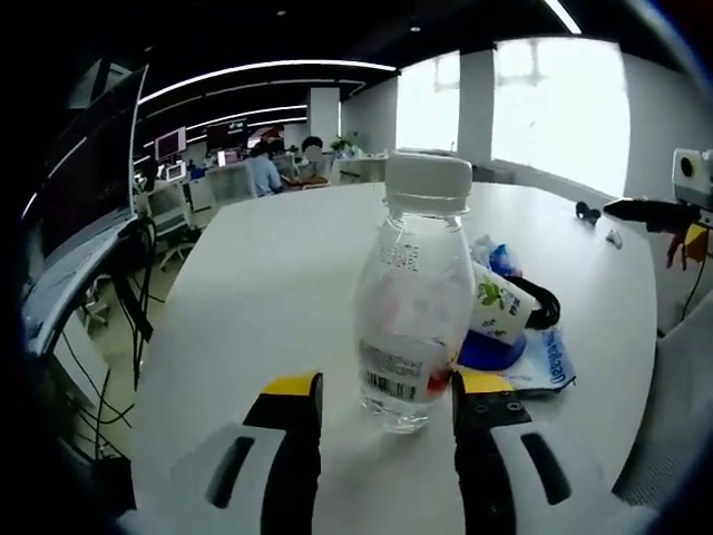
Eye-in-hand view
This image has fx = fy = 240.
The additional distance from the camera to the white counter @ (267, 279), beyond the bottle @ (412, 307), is 0.246 m.
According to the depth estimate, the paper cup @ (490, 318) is 0.190 m from the camera.
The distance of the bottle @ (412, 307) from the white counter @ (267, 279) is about 0.306 m.
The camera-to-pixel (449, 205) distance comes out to 0.077 m.
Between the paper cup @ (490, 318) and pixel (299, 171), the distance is 2.461 m.
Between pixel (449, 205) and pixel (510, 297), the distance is 0.153 m.
